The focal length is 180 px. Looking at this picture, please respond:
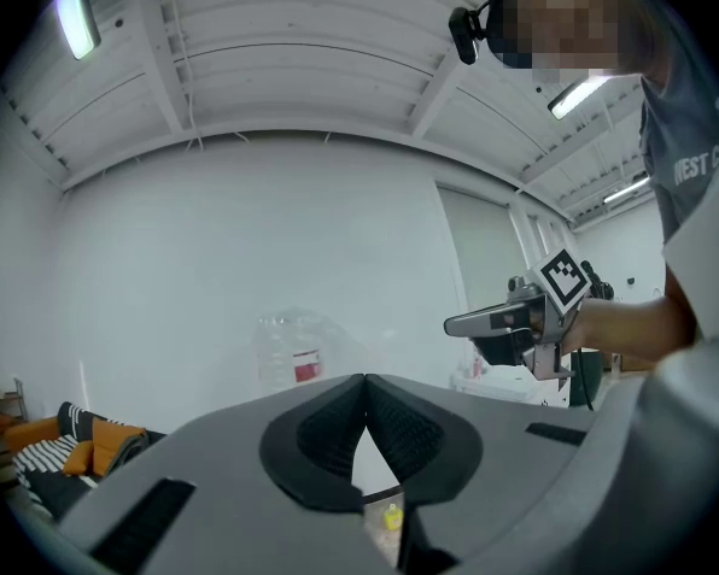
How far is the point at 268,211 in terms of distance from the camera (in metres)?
0.963

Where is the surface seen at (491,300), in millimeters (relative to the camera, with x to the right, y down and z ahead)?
(1194, 123, 1424)

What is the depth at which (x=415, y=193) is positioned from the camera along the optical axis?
1278 millimetres

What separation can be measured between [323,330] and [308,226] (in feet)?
2.080

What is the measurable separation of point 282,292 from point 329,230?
440mm

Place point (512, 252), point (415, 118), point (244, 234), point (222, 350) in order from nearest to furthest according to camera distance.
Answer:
1. point (222, 350)
2. point (244, 234)
3. point (415, 118)
4. point (512, 252)

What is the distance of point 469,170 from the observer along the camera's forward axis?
157.7 cm

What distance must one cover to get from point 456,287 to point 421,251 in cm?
36.2

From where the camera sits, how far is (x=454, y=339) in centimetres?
109.3

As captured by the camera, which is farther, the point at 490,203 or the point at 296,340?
the point at 490,203

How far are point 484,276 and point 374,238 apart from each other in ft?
3.697

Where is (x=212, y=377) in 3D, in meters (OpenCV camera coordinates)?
(-0.733, 0.452, 0.719)

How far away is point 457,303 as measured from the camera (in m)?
1.161

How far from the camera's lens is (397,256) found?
1.110 metres

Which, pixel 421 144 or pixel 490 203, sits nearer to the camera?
pixel 421 144

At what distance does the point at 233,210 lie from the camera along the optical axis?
90.9cm

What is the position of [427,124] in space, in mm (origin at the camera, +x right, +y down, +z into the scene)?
(510, -1248, 1057)

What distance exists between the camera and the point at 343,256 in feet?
3.351

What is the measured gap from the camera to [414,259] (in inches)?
44.84

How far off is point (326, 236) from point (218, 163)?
96.1 centimetres

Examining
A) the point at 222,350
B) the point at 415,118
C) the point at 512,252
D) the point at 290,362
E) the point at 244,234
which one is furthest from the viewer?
the point at 512,252

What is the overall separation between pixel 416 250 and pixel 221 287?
117.3 cm
